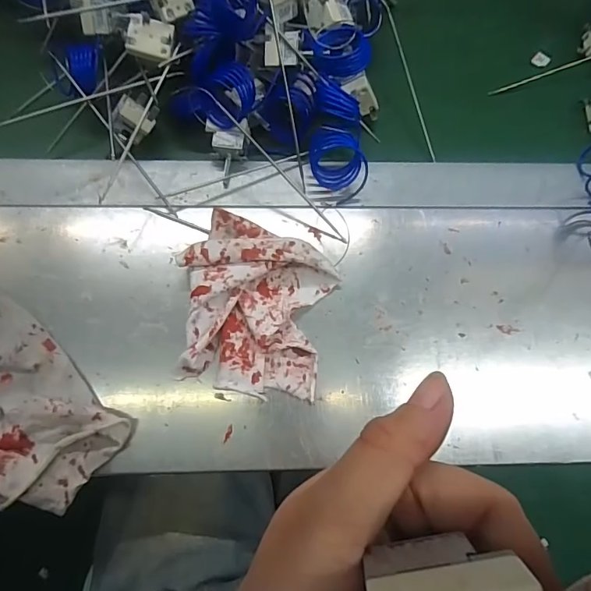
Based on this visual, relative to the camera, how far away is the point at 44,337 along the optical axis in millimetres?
344

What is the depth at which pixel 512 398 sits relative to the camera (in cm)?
35.5

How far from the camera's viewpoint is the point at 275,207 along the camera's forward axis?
40.2 cm

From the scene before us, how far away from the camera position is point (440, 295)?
37.5 cm

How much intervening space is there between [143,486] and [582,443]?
0.367m

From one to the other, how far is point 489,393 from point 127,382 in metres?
0.287

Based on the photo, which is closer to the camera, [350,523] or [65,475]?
[350,523]

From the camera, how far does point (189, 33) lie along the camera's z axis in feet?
1.229

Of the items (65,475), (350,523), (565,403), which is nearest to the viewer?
(350,523)

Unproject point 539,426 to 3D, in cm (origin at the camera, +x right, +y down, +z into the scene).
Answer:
(19.5, 10.4, 35.1)

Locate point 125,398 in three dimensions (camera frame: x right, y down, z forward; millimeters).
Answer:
(-132, 80, 341)

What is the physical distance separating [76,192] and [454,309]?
34.8 centimetres

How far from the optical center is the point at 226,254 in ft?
1.149

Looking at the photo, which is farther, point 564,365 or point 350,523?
point 564,365

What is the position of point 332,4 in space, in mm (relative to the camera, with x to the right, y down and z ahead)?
(33, -259, 393)

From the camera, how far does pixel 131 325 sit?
1.159 ft

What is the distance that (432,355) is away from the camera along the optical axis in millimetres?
358

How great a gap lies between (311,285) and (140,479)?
23.2 centimetres

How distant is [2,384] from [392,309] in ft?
1.010

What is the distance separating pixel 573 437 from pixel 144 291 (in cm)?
36.2

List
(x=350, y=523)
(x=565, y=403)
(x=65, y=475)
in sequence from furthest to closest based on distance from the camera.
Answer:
1. (x=565, y=403)
2. (x=65, y=475)
3. (x=350, y=523)

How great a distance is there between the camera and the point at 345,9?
0.402 metres
